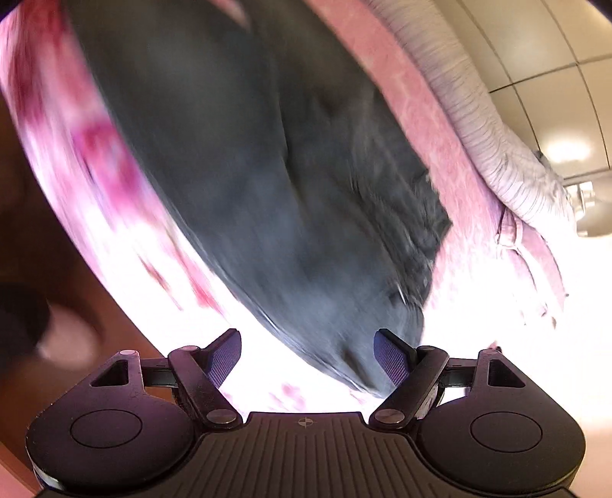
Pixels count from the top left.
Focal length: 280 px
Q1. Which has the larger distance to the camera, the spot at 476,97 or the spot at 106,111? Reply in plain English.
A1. Of the pair the spot at 476,97 and the spot at 106,111, the one farther out is the spot at 476,97.

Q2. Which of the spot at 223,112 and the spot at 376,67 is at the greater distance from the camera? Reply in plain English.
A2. Comparing how far the spot at 223,112 and the spot at 376,67 are from the camera, the farther is the spot at 376,67.

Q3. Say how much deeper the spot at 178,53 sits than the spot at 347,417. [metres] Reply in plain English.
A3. Taking the spot at 347,417 as the reference, the spot at 178,53 is farther away by 0.133 meters.

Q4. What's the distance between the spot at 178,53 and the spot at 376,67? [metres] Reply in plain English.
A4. The vector from the spot at 178,53 to the spot at 376,67 has a length of 0.390 meters.

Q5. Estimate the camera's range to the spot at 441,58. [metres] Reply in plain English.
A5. The image puts the spot at 441,58 at a depth of 0.554 meters.

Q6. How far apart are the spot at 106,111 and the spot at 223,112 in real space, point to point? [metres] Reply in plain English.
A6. The actual distance between the spot at 106,111 and the spot at 223,112 is close to 0.101 meters.

